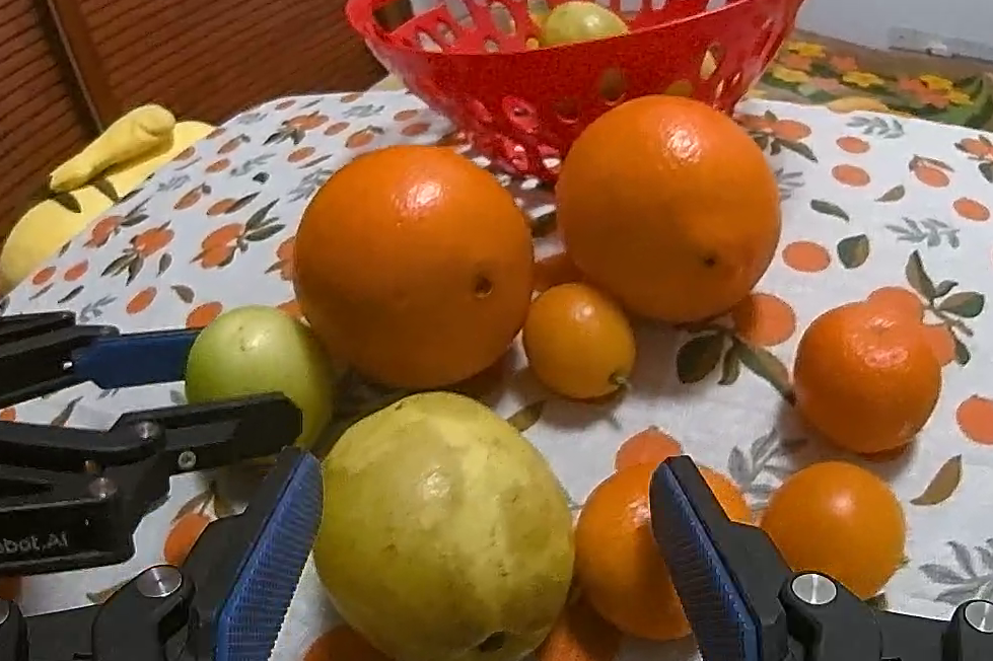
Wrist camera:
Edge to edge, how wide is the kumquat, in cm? around 3.5 cm
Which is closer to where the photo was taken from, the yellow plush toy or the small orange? the small orange
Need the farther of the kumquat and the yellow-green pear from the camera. the kumquat
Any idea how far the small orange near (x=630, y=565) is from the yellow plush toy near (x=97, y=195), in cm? around 76.5 cm
